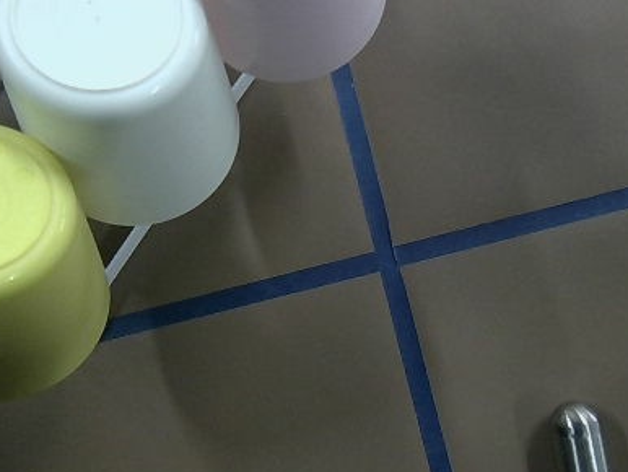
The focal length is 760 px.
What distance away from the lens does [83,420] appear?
1.203ft

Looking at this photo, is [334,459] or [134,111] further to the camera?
[334,459]

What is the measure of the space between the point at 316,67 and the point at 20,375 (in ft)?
0.465

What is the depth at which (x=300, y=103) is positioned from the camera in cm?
36.0

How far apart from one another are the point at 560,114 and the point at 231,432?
0.702 feet

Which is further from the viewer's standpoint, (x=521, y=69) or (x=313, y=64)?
(x=521, y=69)

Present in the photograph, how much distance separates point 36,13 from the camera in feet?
0.700

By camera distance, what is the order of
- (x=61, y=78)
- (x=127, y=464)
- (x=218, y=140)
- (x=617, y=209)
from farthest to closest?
(x=127, y=464), (x=617, y=209), (x=218, y=140), (x=61, y=78)

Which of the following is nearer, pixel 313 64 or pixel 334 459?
pixel 313 64

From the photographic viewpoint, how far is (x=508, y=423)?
1.129 feet

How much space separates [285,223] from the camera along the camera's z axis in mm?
359

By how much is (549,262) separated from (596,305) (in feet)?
0.097

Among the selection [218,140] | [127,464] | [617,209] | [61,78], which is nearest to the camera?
[61,78]

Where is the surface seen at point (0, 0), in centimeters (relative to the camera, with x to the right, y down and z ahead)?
(-8.4, -6.3, 21.4)

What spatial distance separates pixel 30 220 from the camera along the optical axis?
0.726 ft

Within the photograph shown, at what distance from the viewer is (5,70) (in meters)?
0.214

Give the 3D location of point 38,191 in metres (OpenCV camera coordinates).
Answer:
(-0.078, -0.013, 0.225)

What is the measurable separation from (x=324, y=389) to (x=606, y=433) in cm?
13.3

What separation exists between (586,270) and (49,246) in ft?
0.770

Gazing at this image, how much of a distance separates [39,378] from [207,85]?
0.112 metres

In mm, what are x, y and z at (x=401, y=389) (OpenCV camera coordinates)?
(41, 72, 350)

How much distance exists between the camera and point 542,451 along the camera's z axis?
13.46 inches

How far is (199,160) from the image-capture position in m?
0.251
